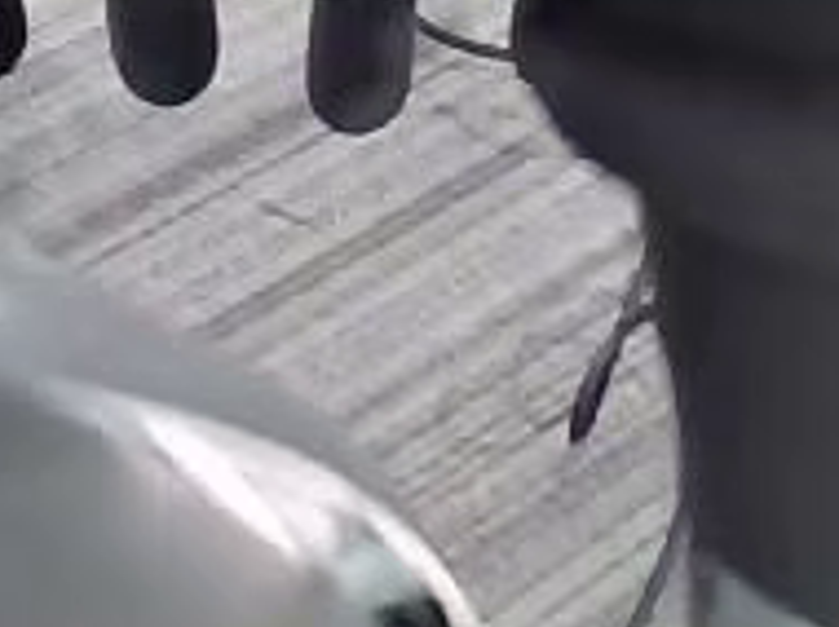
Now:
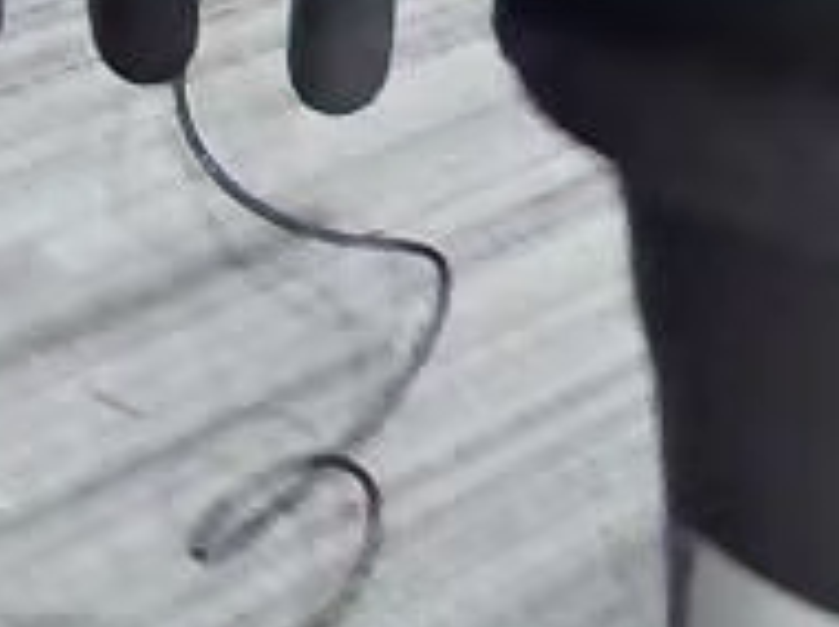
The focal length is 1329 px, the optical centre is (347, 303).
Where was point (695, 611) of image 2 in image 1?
on the gripper
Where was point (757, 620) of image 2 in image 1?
on the gripper
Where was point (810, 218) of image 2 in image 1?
on the gripper
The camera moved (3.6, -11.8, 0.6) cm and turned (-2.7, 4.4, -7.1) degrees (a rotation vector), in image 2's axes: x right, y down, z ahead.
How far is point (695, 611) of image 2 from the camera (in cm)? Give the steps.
Same point in image 1: it moves with the camera, so can't triangulate
Depth ≈ 8.0 cm
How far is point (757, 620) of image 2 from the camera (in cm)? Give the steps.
Same point in image 1: it moves with the camera, so can't triangulate
Depth ≈ 7.4 cm
